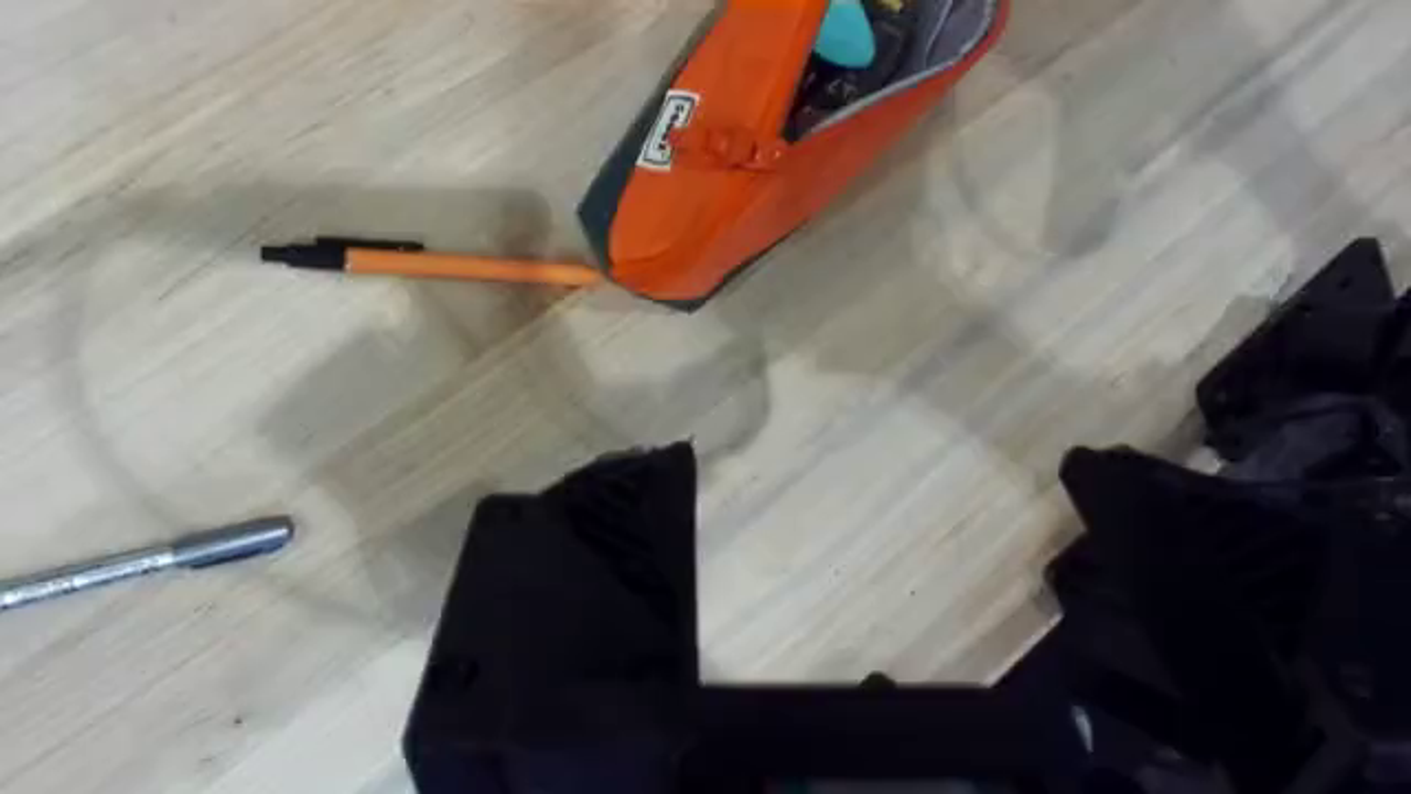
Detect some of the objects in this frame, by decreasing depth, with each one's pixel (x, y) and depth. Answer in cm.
- orange pen: [397, 259]; 35.4 cm
- silver marker pen: [239, 541]; 34.3 cm
- orange pencil case: [750, 135]; 32.3 cm

